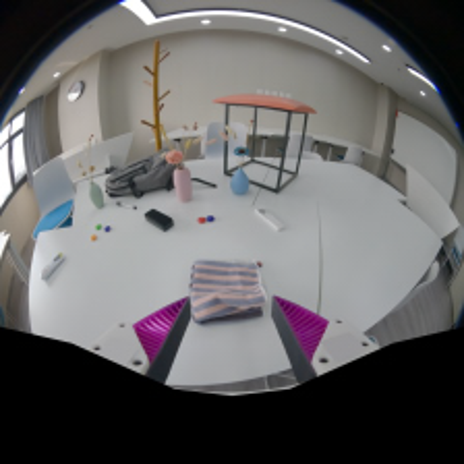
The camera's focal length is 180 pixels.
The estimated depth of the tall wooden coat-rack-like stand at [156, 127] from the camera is 112.2 centimetres.
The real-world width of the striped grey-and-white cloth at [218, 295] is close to 18.3 centimetres.
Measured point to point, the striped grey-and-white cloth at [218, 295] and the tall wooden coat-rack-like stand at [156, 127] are 130.3 centimetres apart.
